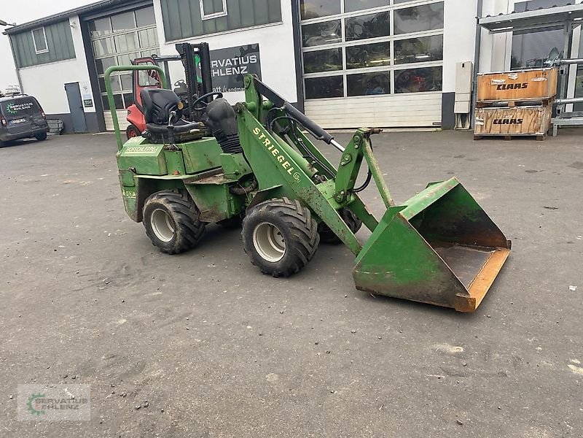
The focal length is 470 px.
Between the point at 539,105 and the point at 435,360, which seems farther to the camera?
the point at 539,105

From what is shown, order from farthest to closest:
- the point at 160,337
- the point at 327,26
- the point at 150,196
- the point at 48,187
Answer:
the point at 327,26 > the point at 48,187 > the point at 150,196 > the point at 160,337

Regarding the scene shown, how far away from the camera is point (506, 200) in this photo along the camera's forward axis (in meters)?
6.43

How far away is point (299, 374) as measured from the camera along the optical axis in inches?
117

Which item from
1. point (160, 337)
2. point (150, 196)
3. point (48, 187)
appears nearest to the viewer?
point (160, 337)

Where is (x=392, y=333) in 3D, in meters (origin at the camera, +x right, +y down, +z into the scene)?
(0.73, 0.82, 3.37)

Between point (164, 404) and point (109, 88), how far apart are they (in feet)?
12.8

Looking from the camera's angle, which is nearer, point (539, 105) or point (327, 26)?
point (539, 105)

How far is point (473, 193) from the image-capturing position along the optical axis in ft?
22.6

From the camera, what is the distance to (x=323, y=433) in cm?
248

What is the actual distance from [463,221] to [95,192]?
7.09 meters

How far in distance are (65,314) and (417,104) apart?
11.9m

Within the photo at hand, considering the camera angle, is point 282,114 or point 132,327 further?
point 282,114

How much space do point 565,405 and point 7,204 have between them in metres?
9.08

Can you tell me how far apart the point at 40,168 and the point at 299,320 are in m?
11.6

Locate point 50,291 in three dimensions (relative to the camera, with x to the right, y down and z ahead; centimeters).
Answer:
(-237, 71, 458)

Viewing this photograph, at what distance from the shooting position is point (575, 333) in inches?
126

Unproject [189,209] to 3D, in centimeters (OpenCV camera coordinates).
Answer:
(-113, -10, 520)

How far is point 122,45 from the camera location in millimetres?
19609

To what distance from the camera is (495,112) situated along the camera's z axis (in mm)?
10891

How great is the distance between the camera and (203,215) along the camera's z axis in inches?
203

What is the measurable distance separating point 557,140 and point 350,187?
8390 millimetres

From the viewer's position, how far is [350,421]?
2545mm
